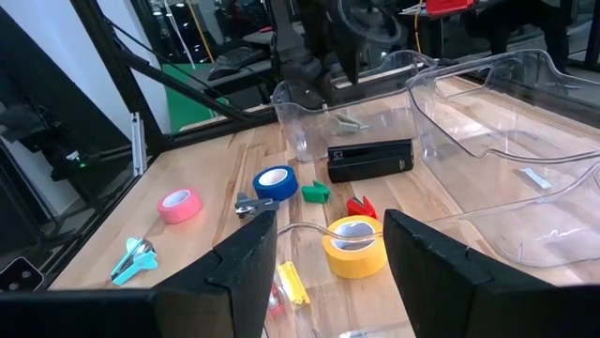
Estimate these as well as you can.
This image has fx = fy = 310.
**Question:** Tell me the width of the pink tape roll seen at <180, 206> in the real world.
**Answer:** 5.8 cm

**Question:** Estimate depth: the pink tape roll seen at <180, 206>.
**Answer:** 43.3 cm

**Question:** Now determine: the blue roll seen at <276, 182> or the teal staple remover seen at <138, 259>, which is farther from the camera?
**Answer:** the blue roll

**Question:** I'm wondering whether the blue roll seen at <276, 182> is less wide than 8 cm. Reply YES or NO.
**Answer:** YES

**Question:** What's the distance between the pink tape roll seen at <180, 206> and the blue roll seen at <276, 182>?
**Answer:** 14.1 cm

